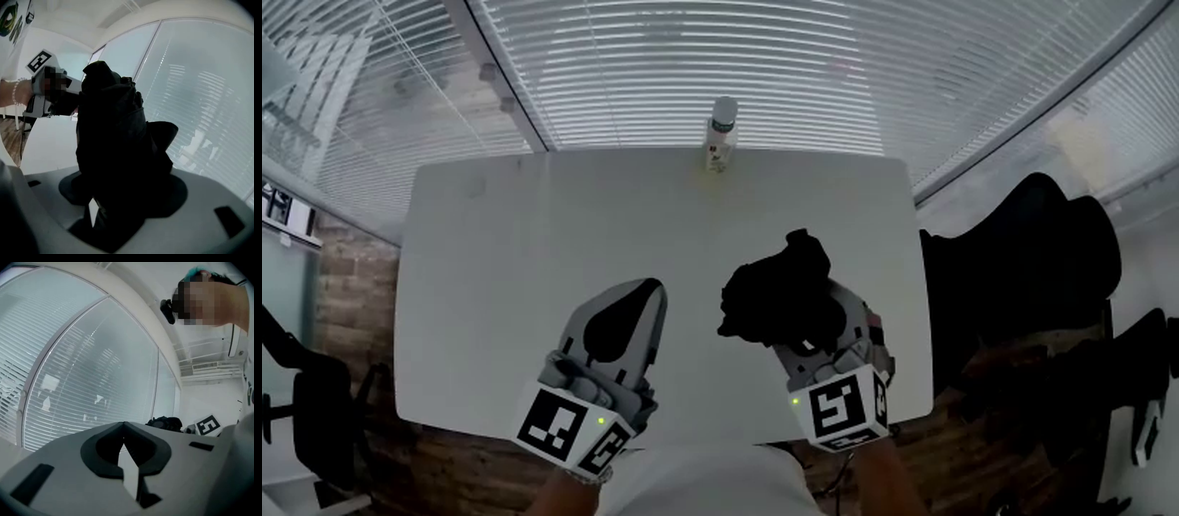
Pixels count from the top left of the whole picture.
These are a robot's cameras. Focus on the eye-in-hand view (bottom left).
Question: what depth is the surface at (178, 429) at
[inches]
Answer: I'd say 4.6 inches.

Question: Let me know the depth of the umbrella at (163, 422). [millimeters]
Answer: The camera is 137 millimeters from the umbrella at (163, 422).

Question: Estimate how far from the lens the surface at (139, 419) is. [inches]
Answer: About 28.0 inches from the camera.

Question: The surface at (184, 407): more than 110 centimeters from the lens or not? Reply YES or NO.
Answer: YES

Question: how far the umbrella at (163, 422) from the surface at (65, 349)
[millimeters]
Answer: Best guess: 536 millimeters.

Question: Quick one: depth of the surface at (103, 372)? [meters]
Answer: It's about 0.477 meters away.

